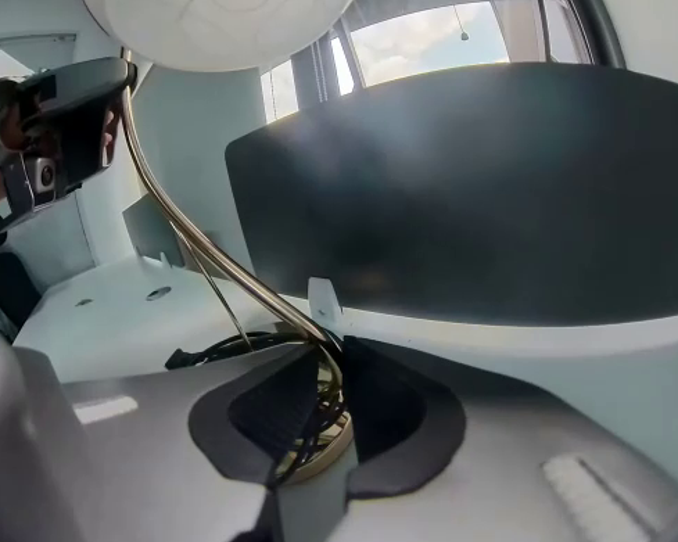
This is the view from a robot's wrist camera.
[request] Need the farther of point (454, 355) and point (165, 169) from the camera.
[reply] Point (165, 169)
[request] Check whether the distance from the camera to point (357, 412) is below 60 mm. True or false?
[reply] False
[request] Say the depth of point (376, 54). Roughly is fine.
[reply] Roughly 505 mm
